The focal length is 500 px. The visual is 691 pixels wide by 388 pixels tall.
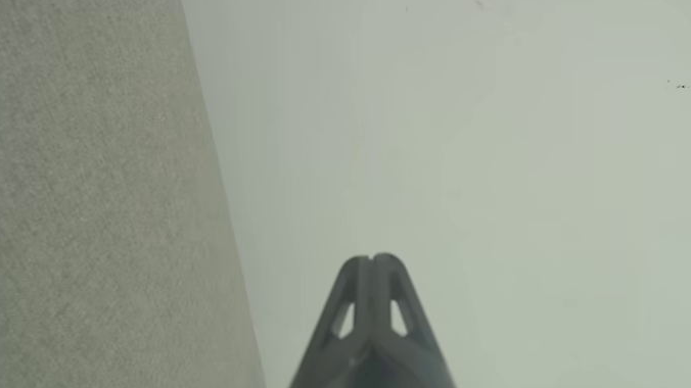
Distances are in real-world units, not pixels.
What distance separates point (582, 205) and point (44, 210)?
62.8 cm

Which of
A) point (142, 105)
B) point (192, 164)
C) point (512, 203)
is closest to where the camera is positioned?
point (142, 105)

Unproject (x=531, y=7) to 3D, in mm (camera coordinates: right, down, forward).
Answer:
(199, -201, 536)

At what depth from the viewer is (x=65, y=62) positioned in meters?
0.224

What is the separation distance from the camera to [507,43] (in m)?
0.556

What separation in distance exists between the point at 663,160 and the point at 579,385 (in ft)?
1.462

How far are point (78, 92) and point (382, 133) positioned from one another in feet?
1.364

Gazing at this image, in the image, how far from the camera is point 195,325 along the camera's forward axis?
34.8 cm

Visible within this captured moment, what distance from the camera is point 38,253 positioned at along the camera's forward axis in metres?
0.200

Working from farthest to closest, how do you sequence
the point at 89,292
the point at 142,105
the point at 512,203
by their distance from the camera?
the point at 512,203 → the point at 142,105 → the point at 89,292

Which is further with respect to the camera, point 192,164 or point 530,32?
point 530,32

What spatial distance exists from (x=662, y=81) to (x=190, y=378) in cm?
59.2

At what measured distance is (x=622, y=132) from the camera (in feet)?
1.972

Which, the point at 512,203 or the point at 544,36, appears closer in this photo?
the point at 544,36

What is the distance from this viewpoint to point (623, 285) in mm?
718

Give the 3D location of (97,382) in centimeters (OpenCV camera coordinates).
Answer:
(-11.4, 8.7, 23.1)

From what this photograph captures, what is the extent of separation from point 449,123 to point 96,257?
0.454 meters

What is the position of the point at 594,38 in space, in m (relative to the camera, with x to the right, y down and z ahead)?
(0.278, -0.176, 0.548)

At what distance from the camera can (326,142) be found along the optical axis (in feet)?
2.052

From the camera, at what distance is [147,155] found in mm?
294

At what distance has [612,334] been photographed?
77.2cm

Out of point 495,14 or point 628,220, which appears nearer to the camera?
point 495,14

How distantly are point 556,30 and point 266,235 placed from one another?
1.458ft
